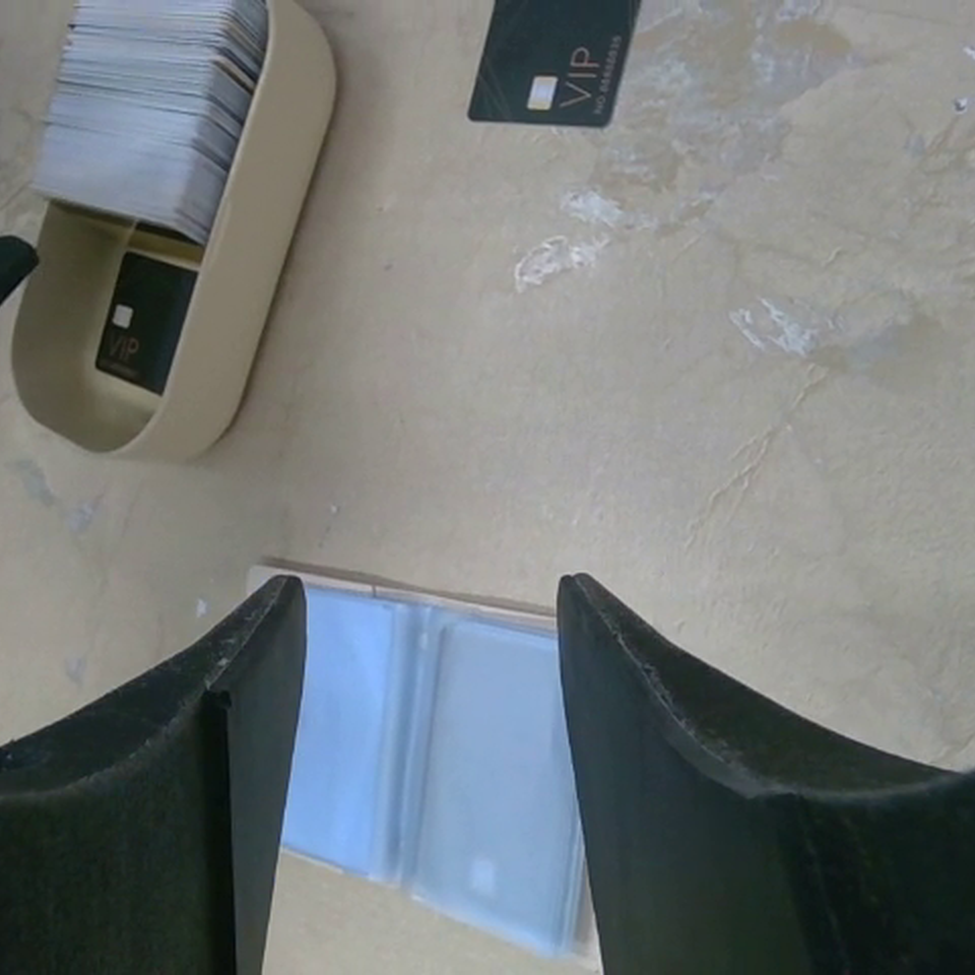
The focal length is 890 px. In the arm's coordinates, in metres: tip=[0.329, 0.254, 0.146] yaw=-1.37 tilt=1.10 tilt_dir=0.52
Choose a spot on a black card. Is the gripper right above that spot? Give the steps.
Black card: pixel (551, 70)
Spot straight below the gripper: (667, 595)
Error right in the image ≈ -0.030 m
Error up in the image ≈ 0.172 m
Image right, in the arm's axes = (cos(yaw), sin(yaw)) = (cos(-1.37), sin(-1.37)) = (0.199, -0.980)
Image up, in the arm's axes = (-sin(yaw), cos(yaw)) = (0.980, 0.199)
Move = error right × image right + error up × image up = -0.030 × (0.199, -0.980) + 0.172 × (0.980, 0.199) = (0.163, 0.064) m
New position = tip + move = (0.329, 0.254) + (0.163, 0.064) = (0.492, 0.318) m
Length of the move = √(0.163² + 0.064²) = 0.175 m
Lined up (within 0.02 m)? 0.175 ≥ 0.02, so no
